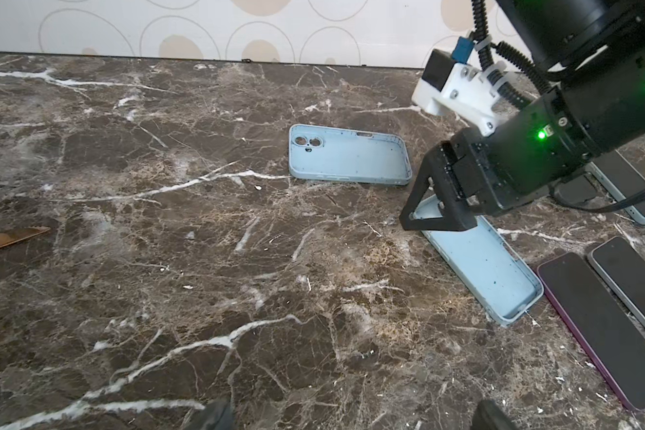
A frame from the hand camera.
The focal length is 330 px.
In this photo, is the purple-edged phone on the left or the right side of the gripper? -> right
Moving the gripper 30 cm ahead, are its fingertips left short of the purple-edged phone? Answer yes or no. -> no
